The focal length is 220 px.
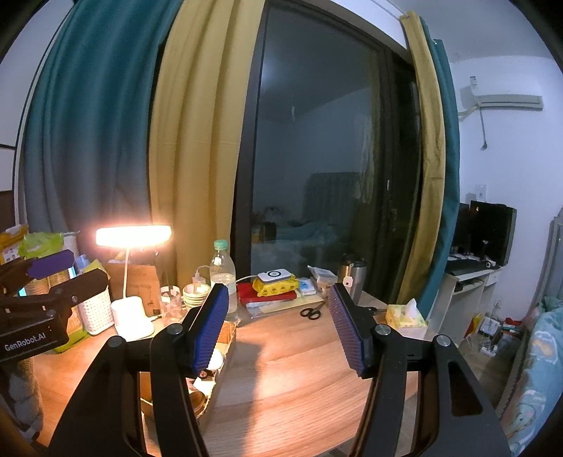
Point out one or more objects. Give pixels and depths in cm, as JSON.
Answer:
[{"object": "worktop", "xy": [299, 359], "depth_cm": 42.2}]

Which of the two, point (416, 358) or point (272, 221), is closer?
point (416, 358)

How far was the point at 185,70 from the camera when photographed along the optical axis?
1.620 ft

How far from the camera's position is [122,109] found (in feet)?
1.480

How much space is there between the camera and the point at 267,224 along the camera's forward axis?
0.847m

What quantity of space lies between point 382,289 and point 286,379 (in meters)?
1.075

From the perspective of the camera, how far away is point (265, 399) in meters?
0.304

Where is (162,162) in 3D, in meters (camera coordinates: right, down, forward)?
(-0.342, -0.198, 0.557)

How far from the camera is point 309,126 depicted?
85.9 cm

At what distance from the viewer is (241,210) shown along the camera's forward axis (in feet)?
2.524

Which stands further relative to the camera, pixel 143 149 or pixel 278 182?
pixel 278 182

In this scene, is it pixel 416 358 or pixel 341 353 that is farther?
pixel 341 353

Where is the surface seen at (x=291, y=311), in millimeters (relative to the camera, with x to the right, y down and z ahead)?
(40, 246, 622)

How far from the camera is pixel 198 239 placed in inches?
25.16

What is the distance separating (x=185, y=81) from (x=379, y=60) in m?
1.203

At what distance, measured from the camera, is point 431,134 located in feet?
2.920

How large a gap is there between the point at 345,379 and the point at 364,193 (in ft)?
3.319

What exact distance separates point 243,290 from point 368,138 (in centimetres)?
104.4
